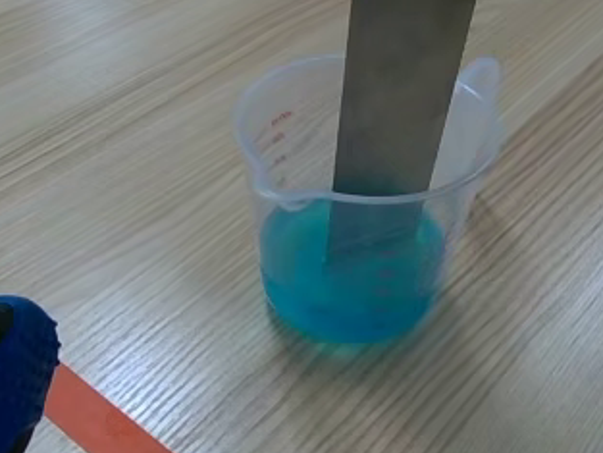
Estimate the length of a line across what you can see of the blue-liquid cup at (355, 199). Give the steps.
True span ≈ 7.8 cm
Edge pixels: (253, 199), (472, 199)
Span in pixels = 472 - 253 = 219 px
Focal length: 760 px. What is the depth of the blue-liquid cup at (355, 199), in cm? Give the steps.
Depth = focal length × true span / span in pixels = 760 × 7.8 / 219 = 27.1 cm
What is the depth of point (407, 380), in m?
0.300
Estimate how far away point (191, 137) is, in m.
0.411
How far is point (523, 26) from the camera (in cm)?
49.9
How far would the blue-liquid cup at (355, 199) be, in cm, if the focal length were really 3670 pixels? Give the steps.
Depth = focal length × true span / span in pixels = 3670 × 7.8 / 219 = 130.7 cm
